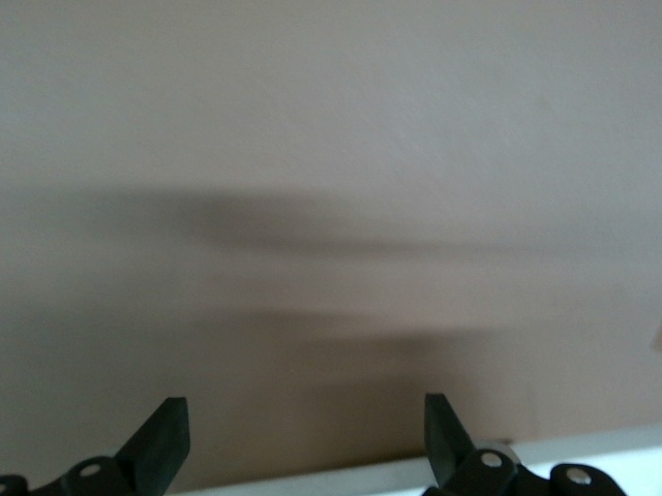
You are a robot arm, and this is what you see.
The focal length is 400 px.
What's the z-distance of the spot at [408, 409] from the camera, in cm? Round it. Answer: 29 cm
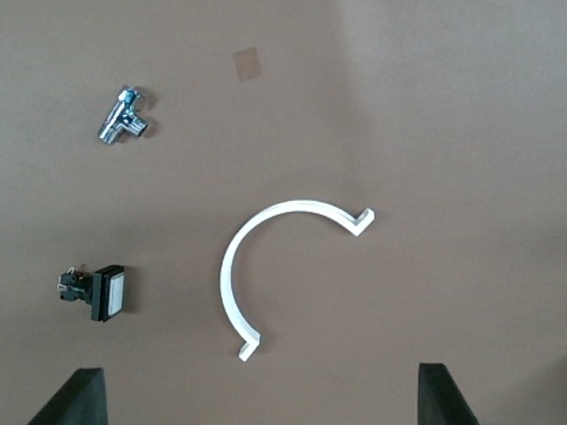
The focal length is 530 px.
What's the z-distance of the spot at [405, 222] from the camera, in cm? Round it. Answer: 54 cm
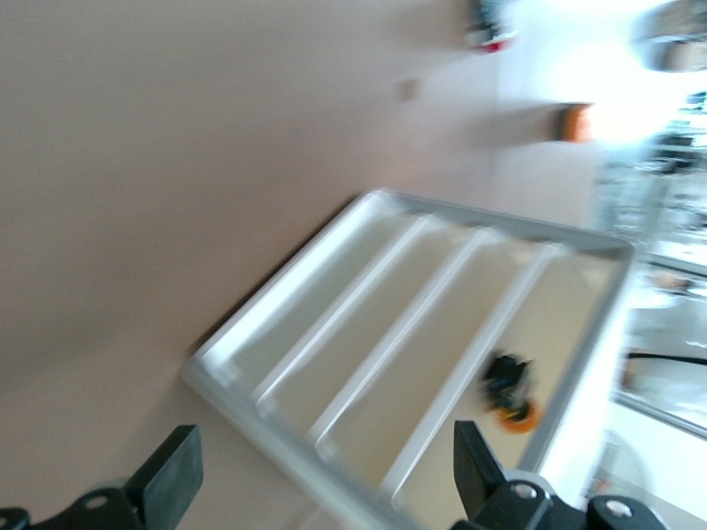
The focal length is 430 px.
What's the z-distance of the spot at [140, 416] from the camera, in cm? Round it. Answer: 36 cm
